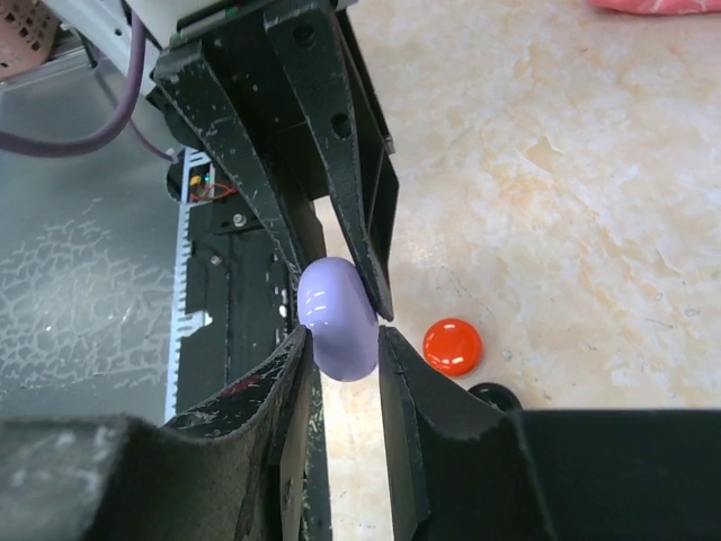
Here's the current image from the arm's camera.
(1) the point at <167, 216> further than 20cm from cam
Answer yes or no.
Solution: yes
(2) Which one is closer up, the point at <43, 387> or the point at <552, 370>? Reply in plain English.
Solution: the point at <552, 370>
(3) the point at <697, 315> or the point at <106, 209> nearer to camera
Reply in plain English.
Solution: The nearer one is the point at <697, 315>.
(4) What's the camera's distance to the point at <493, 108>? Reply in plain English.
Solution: Somewhere near 46.1cm.
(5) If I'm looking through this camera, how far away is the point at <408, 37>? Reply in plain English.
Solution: The point at <408, 37> sits about 52.9cm away.
